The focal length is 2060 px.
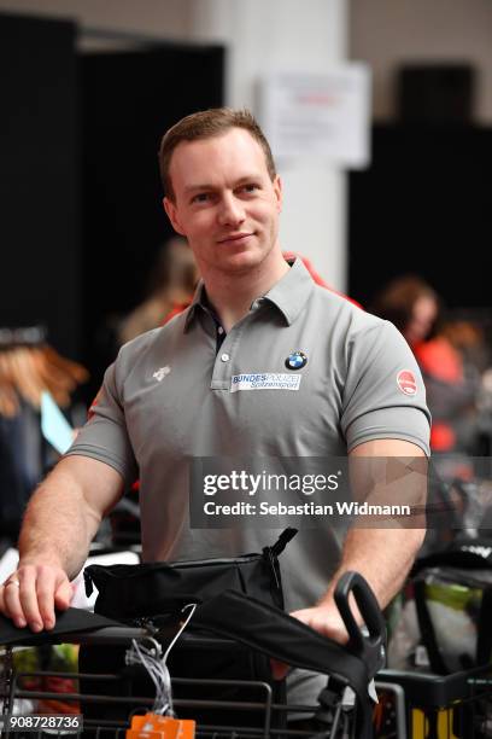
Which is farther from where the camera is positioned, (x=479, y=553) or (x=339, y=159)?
(x=339, y=159)

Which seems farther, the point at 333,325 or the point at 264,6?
the point at 264,6

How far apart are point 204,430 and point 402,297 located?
24.0 feet

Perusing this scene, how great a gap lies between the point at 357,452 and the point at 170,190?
0.57 m

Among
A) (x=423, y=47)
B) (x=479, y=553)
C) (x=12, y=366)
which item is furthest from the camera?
(x=423, y=47)

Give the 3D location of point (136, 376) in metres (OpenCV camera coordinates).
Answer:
(-0.18, 0.01, 3.39)

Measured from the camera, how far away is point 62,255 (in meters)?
9.87

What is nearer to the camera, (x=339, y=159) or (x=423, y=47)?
(x=339, y=159)

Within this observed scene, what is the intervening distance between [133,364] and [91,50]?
10479mm

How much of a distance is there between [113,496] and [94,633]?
2.19ft

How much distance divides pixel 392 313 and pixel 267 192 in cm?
730

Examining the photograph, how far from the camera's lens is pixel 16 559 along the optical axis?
4.20 m

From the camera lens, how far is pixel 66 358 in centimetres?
992

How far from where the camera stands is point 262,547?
3098 millimetres

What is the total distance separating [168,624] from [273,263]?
2.57 ft

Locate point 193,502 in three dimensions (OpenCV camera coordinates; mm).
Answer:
(-80, 204, 3155)

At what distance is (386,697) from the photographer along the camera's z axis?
351 cm

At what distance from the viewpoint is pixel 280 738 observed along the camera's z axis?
8.55 ft

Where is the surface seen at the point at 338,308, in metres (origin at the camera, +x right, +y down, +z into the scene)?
(0.14, -0.10, 3.22)

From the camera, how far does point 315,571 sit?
10.2ft

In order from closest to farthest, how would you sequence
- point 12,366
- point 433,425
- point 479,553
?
point 479,553
point 12,366
point 433,425

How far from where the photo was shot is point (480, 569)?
3.91m

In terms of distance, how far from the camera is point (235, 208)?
3.06 metres
